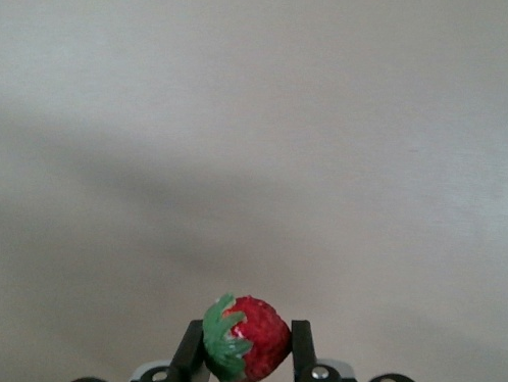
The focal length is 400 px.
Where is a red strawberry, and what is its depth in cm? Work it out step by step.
Position in the image: (247, 338)
Edge pixels: (203, 340), (290, 340)
Span in the image = 290 - 203 = 87 px
Physical span ~ 3.1 cm
Depth = focal length * physical span / span in the image = 400 * 3.1 / 87 = 14.3 cm
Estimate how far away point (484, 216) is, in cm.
28.6
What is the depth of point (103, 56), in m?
0.332
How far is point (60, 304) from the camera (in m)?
0.347
